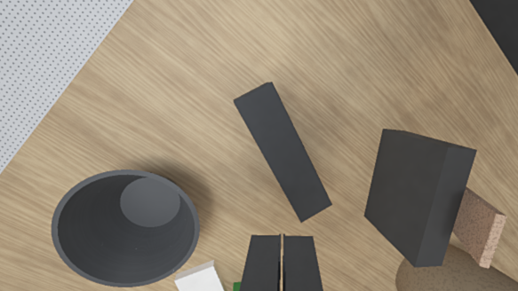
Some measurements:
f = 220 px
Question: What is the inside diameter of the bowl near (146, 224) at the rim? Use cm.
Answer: 10

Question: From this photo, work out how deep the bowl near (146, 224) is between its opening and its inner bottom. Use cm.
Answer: 5

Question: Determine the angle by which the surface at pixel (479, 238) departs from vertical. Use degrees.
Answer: 29

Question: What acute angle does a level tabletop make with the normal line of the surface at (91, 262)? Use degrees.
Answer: 25

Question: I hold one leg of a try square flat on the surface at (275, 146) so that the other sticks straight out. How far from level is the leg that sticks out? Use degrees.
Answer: 90

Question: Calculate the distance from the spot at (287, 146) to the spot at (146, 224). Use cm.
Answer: 17

